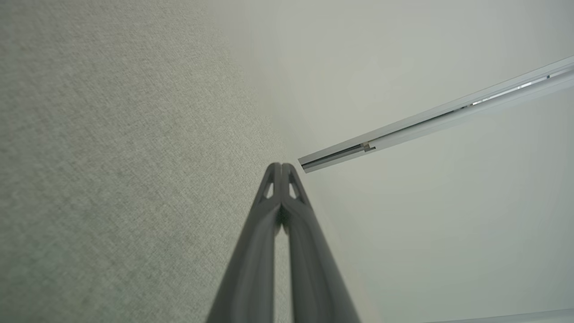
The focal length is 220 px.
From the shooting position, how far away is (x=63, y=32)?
0.452ft

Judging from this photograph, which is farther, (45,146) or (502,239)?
(502,239)

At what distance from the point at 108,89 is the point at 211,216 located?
12.2 centimetres

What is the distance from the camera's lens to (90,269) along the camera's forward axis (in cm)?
11.0

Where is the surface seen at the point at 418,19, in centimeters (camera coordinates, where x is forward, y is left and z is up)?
(54.3, -33.2, 33.7)

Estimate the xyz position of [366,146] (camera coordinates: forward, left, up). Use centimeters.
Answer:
(74.5, -27.0, 2.3)

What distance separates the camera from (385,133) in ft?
2.311

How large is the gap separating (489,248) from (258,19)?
43.20 inches

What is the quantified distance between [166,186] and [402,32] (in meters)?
0.651

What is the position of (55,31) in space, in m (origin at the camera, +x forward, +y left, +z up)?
(0.133, 0.151, 0.079)

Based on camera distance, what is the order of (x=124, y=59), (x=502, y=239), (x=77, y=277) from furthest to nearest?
(x=502, y=239) > (x=124, y=59) > (x=77, y=277)

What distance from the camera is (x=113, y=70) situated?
16.1 cm

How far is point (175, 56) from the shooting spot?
0.743 ft

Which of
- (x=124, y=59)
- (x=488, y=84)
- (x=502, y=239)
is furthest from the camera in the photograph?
(x=502, y=239)

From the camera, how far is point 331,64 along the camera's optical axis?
622mm

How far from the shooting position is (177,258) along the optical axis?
0.152 metres

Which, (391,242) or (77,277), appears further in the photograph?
(391,242)

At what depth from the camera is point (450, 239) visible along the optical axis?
0.793 m

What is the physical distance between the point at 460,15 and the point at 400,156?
0.408 meters

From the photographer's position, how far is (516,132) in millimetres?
612

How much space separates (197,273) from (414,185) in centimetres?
78.1

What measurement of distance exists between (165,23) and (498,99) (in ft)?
2.664

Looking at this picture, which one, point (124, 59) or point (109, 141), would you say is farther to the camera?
point (124, 59)
